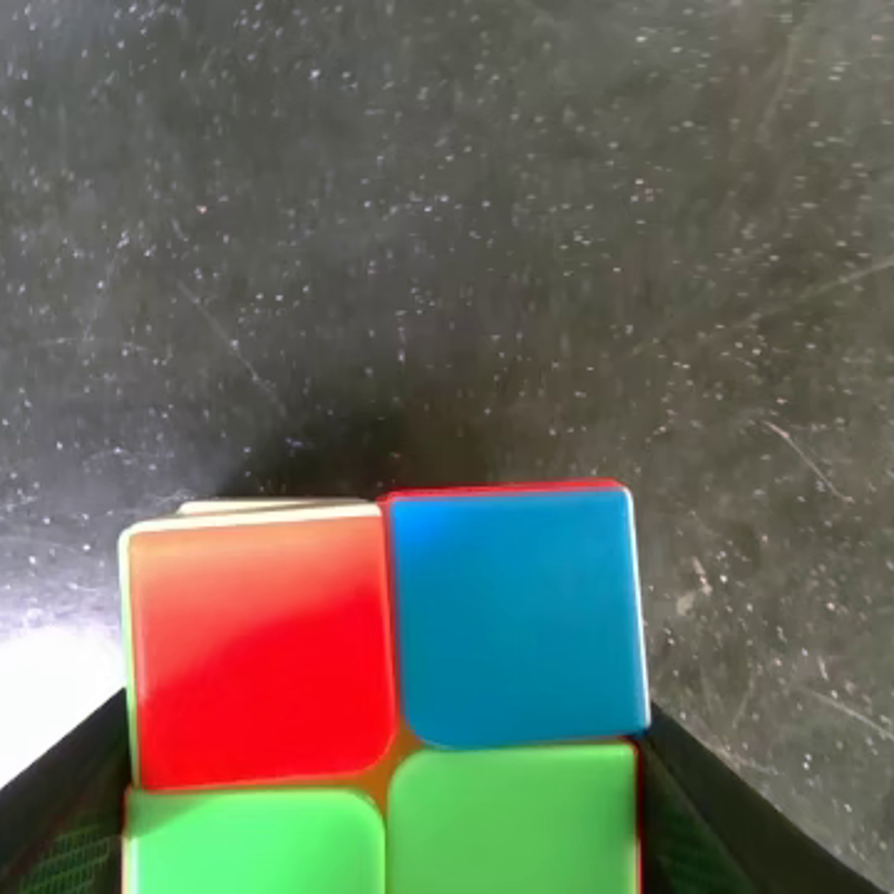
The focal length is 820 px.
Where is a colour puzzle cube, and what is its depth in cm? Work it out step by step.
Position in the image: (391, 686)
Edge pixels: (129, 693), (646, 686)
Apparent size = √((646 − 129)² + (693 − 686)²) = 517 px
Actual size ≈ 5.6 cm
Depth = focal length × actual size ÷ apparent size = 820 × 5.6 ÷ 517 = 8.9 cm
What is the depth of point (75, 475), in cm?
13.3
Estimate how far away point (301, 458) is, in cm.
13.6
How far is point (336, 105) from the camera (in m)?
0.14
